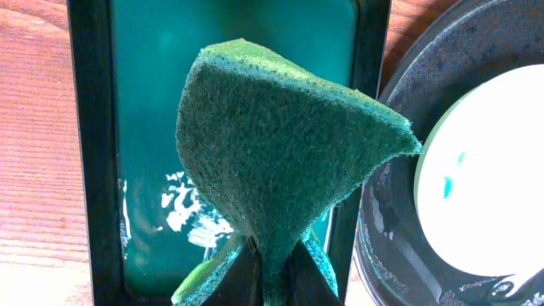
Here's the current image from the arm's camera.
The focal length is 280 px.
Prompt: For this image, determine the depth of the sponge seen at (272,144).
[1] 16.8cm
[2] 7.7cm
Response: [2] 7.7cm

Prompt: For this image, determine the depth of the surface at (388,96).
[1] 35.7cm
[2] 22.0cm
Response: [2] 22.0cm

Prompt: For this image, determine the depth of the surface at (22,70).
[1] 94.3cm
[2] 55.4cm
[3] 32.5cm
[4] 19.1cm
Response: [4] 19.1cm

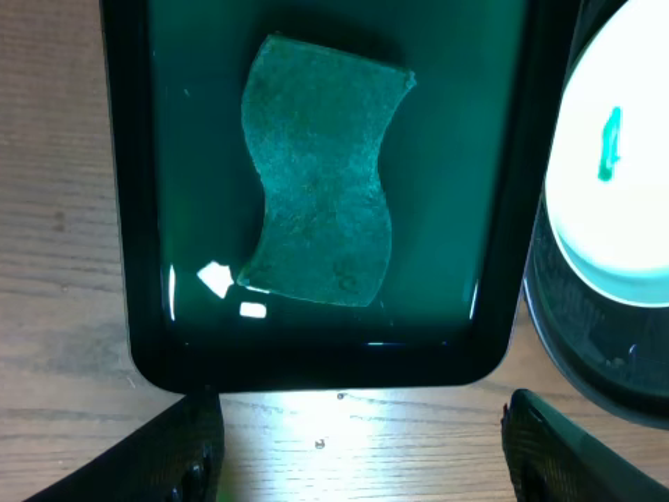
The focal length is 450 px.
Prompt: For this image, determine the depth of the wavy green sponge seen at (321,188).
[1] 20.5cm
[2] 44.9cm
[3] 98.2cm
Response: [1] 20.5cm

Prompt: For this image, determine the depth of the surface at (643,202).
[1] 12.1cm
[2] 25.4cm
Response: [2] 25.4cm

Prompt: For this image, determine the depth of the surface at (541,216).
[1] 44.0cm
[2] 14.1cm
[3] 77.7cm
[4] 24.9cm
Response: [4] 24.9cm

